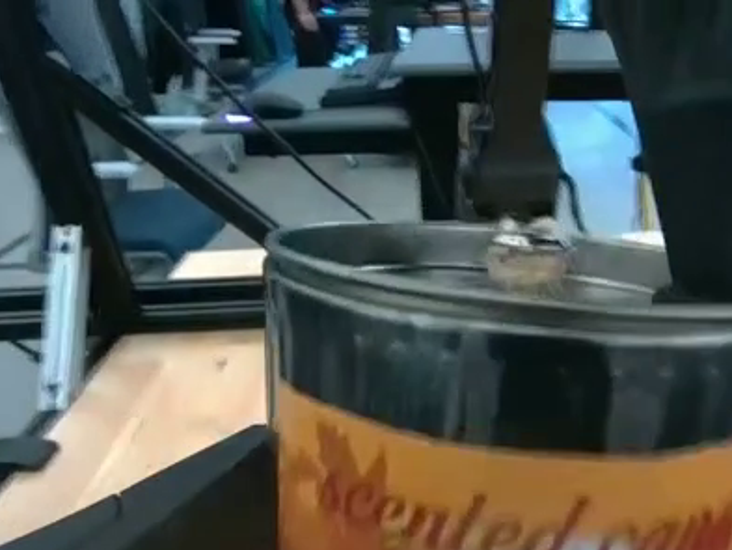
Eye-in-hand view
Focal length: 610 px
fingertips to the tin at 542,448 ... 0.048 meters
